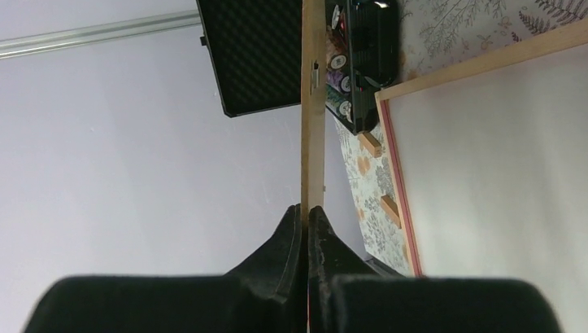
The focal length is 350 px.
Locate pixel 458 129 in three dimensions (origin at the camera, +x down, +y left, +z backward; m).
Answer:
(-0.044, -0.196, -0.411)

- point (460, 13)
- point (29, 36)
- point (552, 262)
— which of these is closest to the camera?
point (552, 262)

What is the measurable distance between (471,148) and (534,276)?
0.148 metres

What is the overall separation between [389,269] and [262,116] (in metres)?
0.490

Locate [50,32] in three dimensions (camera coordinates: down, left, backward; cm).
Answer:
(-30.8, 55.8, -82.2)

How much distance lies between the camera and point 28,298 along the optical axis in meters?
0.837

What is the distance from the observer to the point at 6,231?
0.831 m

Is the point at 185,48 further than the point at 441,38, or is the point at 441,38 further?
the point at 185,48

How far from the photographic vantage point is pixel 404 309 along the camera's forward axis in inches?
1.22

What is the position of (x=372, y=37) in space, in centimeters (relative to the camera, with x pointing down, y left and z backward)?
(-19.2, -11.8, -52.2)

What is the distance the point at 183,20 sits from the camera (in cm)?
87.7

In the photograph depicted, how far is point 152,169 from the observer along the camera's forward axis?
2.889 feet

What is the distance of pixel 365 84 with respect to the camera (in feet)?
1.819

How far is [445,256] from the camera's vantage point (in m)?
0.509

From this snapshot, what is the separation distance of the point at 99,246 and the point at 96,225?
0.170ft

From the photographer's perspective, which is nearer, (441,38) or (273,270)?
(273,270)

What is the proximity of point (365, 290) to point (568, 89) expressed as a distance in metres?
0.319

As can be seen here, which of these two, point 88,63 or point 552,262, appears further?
point 88,63

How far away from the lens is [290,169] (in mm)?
934

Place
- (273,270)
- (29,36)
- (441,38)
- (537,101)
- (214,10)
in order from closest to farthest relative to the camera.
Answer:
(273,270) → (537,101) → (441,38) → (214,10) → (29,36)

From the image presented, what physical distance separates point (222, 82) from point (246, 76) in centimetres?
5.0

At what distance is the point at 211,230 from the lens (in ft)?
2.959

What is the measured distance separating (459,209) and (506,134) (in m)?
0.140
